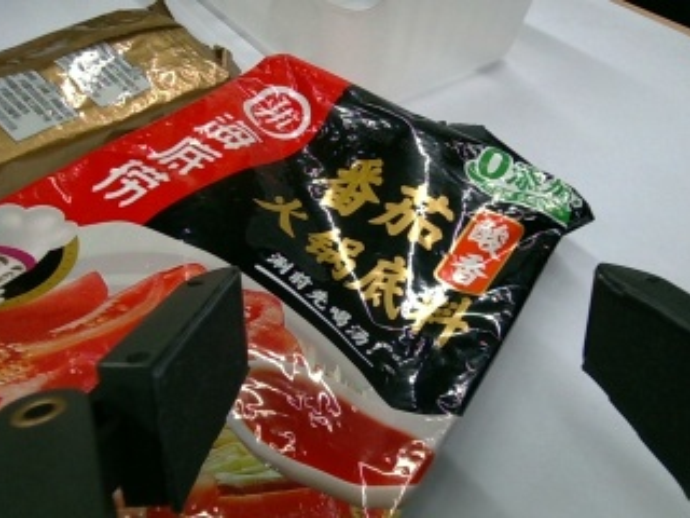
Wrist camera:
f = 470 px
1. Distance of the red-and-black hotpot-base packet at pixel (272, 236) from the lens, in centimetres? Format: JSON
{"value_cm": 14.3}
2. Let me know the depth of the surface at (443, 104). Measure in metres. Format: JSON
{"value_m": 0.244}
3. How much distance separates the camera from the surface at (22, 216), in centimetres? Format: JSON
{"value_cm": 13.9}
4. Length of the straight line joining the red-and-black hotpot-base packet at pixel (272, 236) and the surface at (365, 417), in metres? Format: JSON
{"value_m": 0.061}
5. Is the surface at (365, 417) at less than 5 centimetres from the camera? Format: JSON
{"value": false}
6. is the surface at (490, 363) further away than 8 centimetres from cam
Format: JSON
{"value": true}
